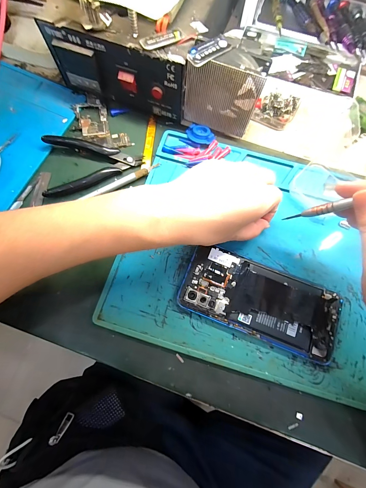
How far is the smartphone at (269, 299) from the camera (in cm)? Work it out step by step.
Edge pixels: (186, 272), (335, 333)
Real span across the view ≈ 16.7 cm
Span in the image = √((335 − 186)² + (333 − 272)²) = 161 px
Focal length ≈ 230 px
Distance = focal length × real span ÷ span in the image = 230 × 16.7 ÷ 161 = 23.9 cm
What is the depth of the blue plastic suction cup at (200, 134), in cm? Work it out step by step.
Edge pixels: (186, 136), (214, 136)
Real span across the view ≈ 3.6 cm
Span in the image = 214 − 186 = 28 px
Distance = focal length × real span ÷ span in the image = 230 × 3.6 ÷ 28 = 29.6 cm
